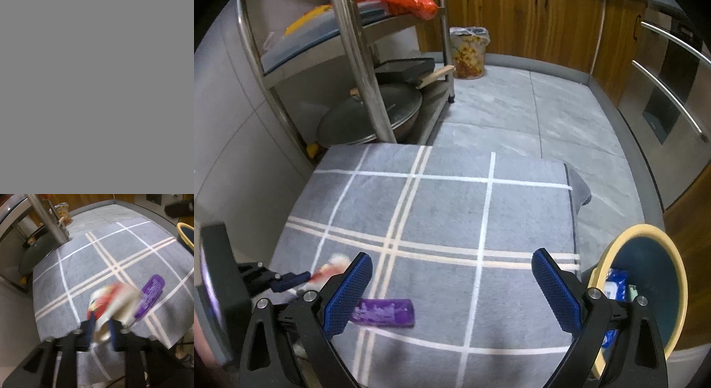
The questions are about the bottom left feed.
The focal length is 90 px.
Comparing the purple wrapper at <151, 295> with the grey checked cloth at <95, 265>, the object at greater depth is the grey checked cloth.
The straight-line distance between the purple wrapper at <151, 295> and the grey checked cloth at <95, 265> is 5.6 in.
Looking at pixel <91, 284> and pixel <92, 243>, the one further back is pixel <92, 243>.
